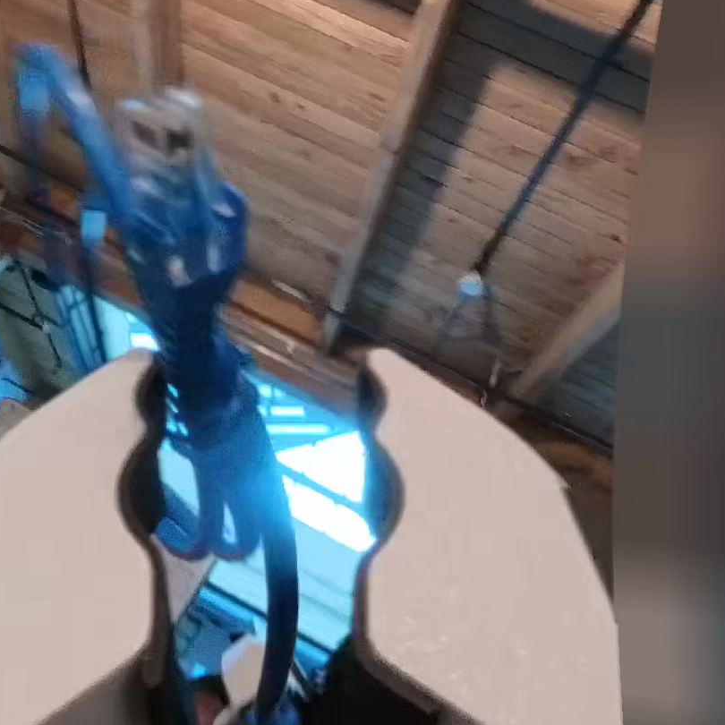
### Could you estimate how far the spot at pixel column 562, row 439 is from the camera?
roughly 16.1 feet

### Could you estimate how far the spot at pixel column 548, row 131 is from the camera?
roughly 10.5 feet

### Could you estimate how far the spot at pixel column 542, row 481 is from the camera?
roughly 0.3 feet

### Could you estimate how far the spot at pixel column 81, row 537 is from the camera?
roughly 0.3 feet

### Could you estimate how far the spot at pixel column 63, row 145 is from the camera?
roughly 15.6 feet

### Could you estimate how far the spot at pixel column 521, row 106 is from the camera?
roughly 10.3 feet

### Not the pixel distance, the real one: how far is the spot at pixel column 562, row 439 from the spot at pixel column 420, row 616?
roughly 16.4 feet

